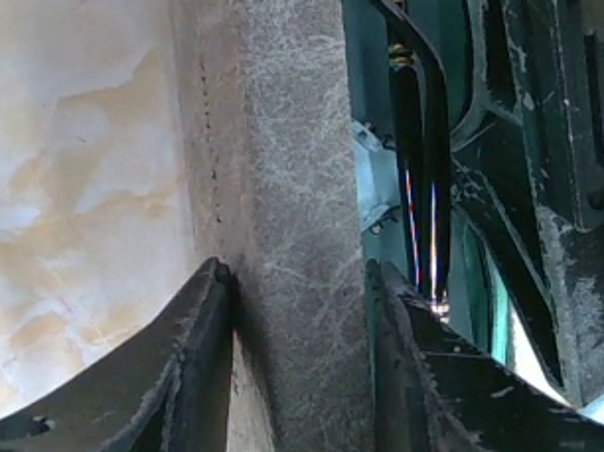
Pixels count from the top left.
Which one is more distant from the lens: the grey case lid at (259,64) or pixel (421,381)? grey case lid at (259,64)
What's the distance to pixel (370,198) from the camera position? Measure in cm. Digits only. 18.6
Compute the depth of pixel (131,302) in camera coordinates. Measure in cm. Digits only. 19.9
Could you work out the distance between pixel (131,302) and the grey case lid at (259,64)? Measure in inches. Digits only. 4.0
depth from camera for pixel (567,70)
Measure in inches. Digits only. 4.0
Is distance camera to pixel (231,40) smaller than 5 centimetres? No
